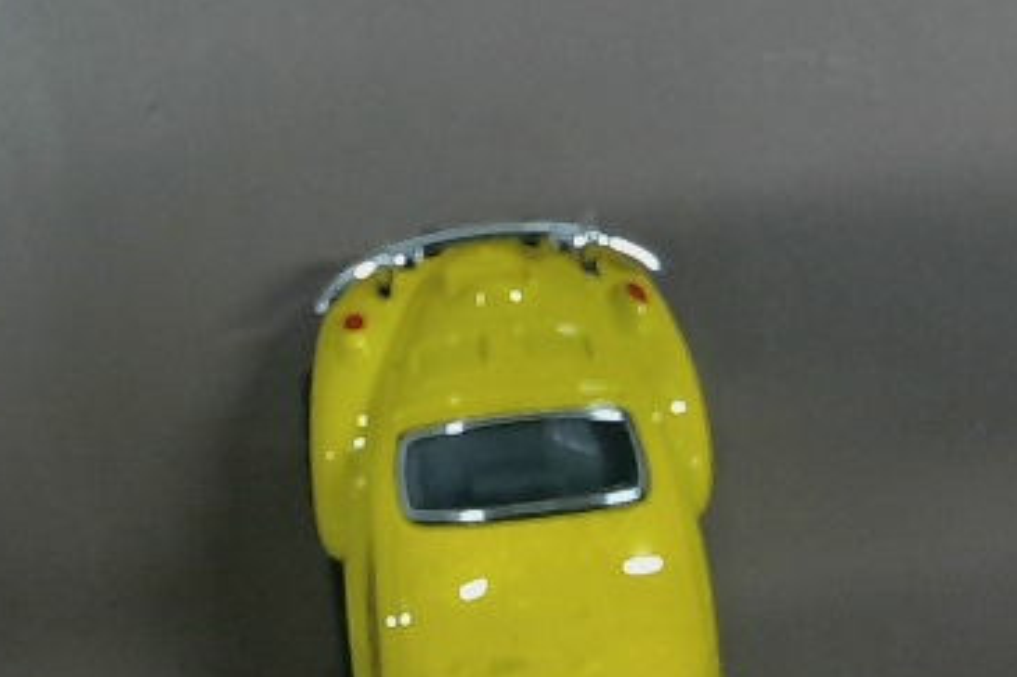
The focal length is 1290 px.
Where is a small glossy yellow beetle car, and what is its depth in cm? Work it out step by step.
Position in the image: (514, 463)
Edge pixels: (347, 599), (705, 569)
Span in the image = √((705 - 347)² + (599 - 569)²) = 359 px
Actual span ≈ 4.0 cm
Depth = focal length × actual span / span in the image = 1290 × 4.0 / 359 = 14.4 cm
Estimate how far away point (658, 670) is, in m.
0.14
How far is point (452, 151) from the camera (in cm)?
16.5
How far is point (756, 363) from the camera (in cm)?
16.9
